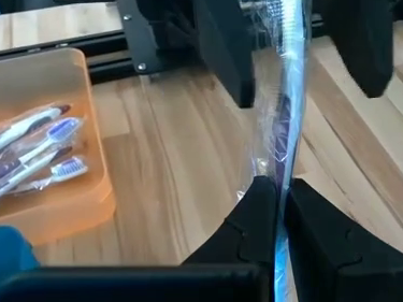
the wrapped toothbrush located at column 278, row 174 camera range (inches) = 3.8
the surface at column 71, row 261 ↔ the surface at column 189, row 174 distance (inches) = 5.1
the surface at column 71, row 261 z-depth (inches) = 12.8
deeper of the surface at column 189, row 174 and the surface at column 255, row 204 = surface at column 189, row 174
the surface at column 270, row 195 to the wrapped toothbrush located at column 278, row 174 dist (inches) = 0.4
deeper object, the surface at column 208, row 246 vs the surface at column 148, row 202 = surface at column 148, row 202
